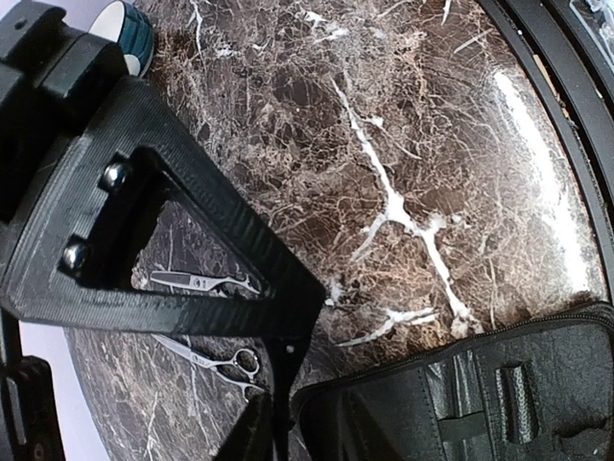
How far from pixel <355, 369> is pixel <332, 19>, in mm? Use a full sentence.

From pixel <332, 19> to pixel <355, 369> it is 254 mm.

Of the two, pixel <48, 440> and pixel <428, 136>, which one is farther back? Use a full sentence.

Comparing pixel <48, 440> with pixel <428, 136>, the object at greater depth is pixel <428, 136>.

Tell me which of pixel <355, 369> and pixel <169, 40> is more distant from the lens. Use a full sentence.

Depth comparison of pixel <355, 369> and pixel <169, 40>: the farther is pixel <169, 40>.

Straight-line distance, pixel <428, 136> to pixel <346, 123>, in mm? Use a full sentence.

Taking depth into account, pixel <428, 136> and pixel <346, 123> are 55 mm apart.

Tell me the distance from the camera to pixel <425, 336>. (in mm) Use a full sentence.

The camera sees pixel <425, 336> at a depth of 188 mm.

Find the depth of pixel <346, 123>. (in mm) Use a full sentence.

The picture puts pixel <346, 123> at a depth of 210 mm.

